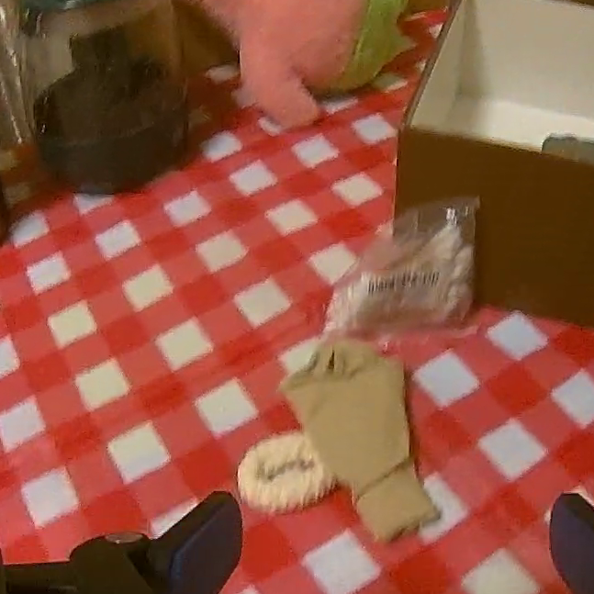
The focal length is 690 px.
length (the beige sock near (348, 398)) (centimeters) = 10.6
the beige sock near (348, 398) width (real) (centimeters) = 4.6
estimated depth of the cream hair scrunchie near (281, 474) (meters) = 0.325
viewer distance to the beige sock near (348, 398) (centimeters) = 33.6
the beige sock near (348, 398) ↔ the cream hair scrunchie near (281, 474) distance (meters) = 0.049
